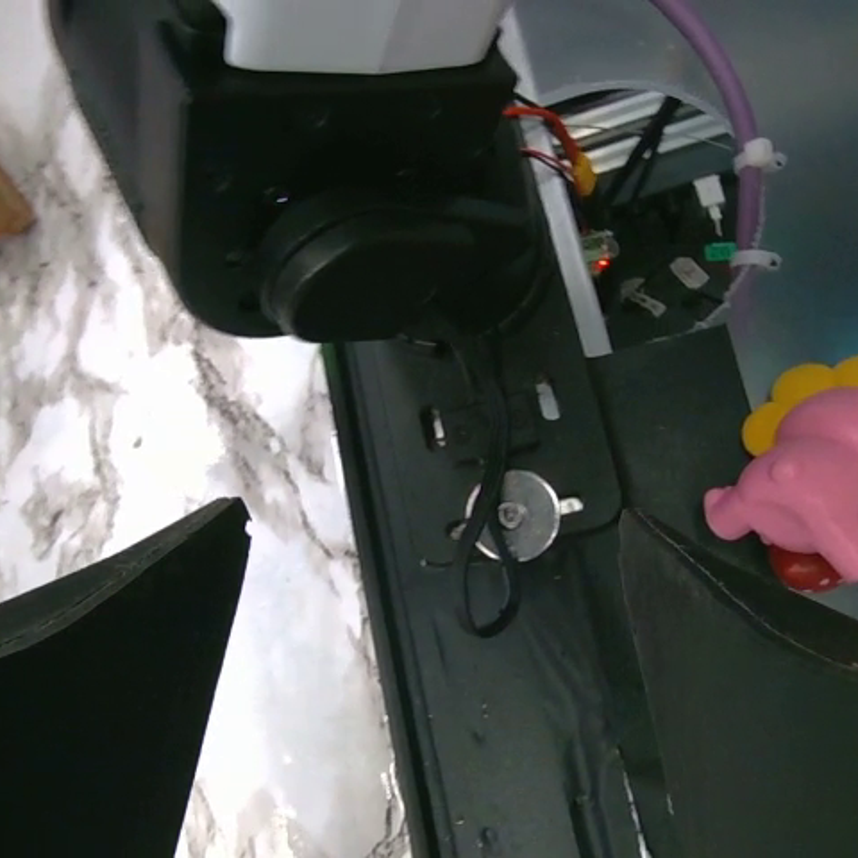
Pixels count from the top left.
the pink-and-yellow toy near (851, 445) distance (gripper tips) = 113 mm.
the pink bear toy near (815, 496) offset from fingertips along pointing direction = 18 mm.
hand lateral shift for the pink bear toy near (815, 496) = Right: 95 mm.
